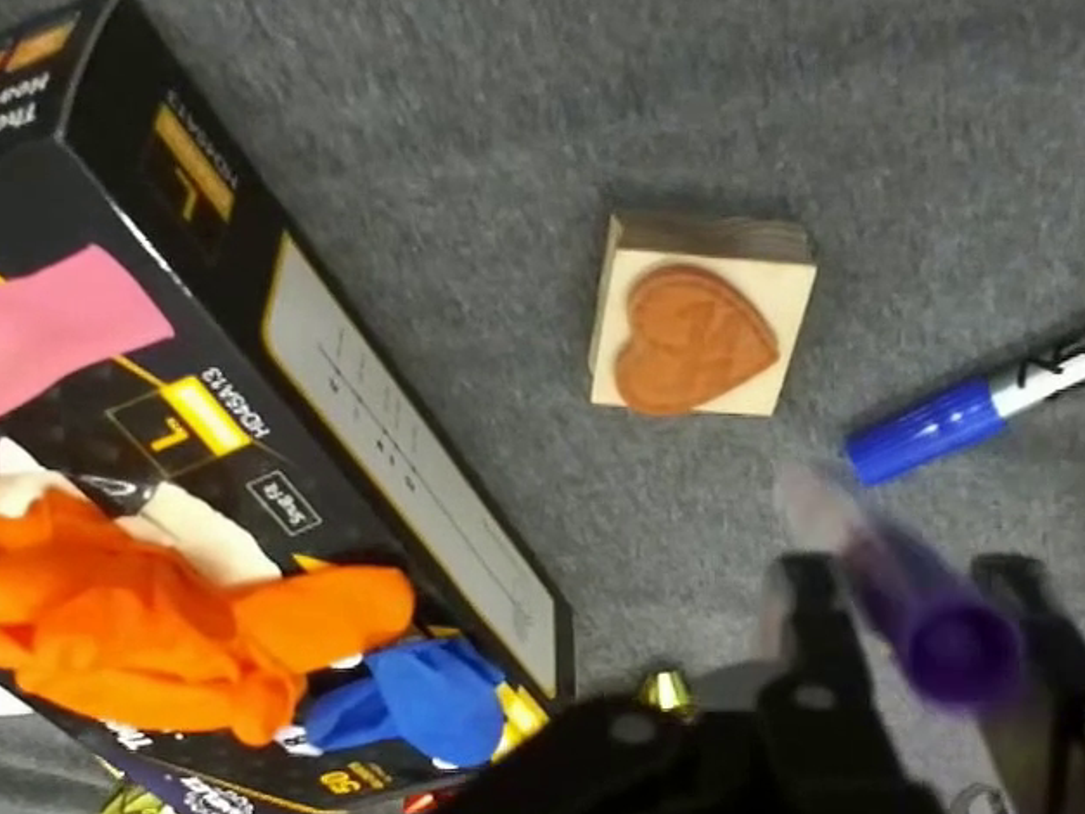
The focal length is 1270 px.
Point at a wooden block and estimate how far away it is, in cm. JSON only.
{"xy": [706, 276], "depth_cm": 32.3}
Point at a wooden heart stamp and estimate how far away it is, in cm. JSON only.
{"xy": [698, 350], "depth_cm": 33.6}
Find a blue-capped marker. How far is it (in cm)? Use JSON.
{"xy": [952, 419], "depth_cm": 37.4}
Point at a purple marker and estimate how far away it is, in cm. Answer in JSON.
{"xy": [952, 639], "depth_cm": 14.7}
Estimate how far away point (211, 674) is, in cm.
33.8
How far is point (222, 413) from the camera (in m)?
0.292
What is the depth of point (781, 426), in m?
0.388
